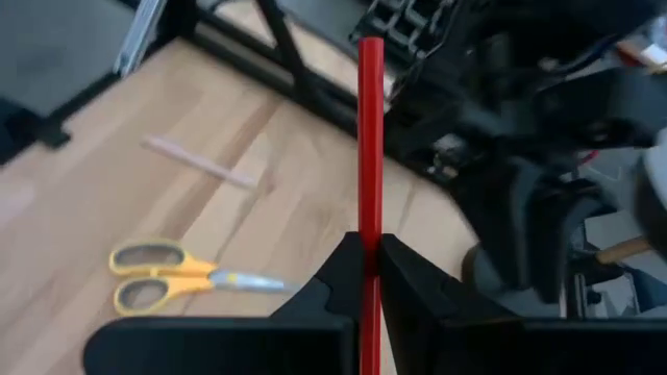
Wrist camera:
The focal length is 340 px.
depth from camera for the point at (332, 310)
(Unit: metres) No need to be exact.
It's 0.06 m away.
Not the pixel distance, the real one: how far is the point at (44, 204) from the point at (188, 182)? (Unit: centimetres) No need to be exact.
My estimate is 13 cm.
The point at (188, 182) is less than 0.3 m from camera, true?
nope
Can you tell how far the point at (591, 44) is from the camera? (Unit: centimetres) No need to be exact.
Approximately 22 cm.
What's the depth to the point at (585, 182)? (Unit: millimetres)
It's roughly 240 mm from the lens.
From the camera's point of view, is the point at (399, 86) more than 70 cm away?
nope
